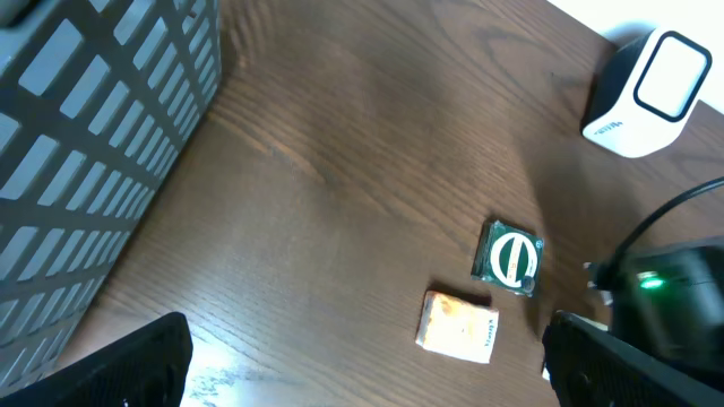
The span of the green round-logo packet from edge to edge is 2.6 inches.
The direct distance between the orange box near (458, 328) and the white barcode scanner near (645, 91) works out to 12.9 inches.
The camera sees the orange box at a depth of 13.8 inches.
